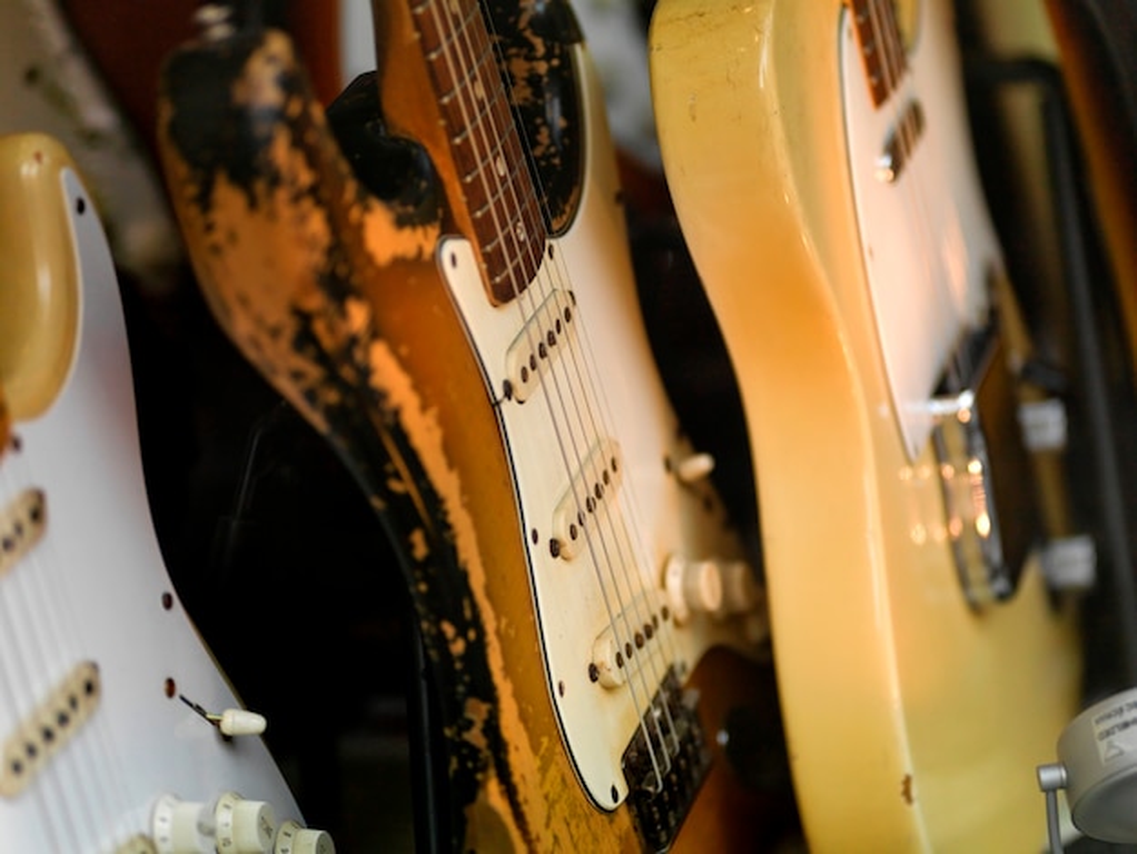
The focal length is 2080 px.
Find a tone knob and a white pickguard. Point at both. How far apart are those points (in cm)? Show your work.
Tone knob: at (692, 587), depth ≈ 81.4 cm
White pickguard: at (565, 444), depth ≈ 74.1 cm
Gap in the image plane ≈ 7.5 cm
Depth gap = 81.4 - 74.1 = 7.3 cm
Total distance = √(gap in the image plane² + depth gap²) = √(7.5² + 7.3²) = 10.5 cm
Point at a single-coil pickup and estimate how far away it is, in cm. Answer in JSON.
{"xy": [587, 498], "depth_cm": 75.1}
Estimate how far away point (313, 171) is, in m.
0.605
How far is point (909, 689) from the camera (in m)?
0.788
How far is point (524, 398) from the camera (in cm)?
71.0
